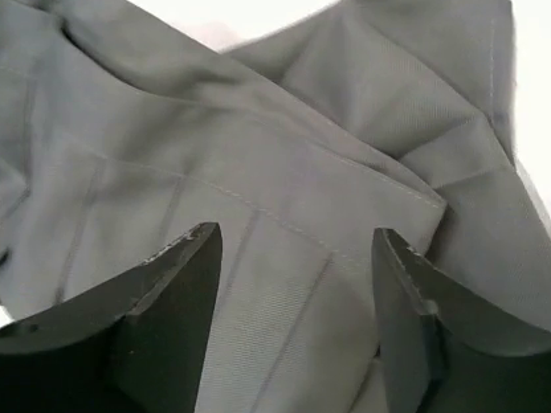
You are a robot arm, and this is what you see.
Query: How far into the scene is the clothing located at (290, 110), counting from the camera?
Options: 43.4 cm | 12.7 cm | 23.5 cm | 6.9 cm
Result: 23.5 cm
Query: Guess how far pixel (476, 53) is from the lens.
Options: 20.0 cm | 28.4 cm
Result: 20.0 cm
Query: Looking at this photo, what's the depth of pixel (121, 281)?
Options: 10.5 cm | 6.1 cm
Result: 10.5 cm
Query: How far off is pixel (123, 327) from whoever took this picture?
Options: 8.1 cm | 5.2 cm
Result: 8.1 cm
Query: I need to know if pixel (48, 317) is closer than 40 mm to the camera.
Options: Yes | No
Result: No
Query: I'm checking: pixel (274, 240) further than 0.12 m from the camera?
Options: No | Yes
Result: Yes
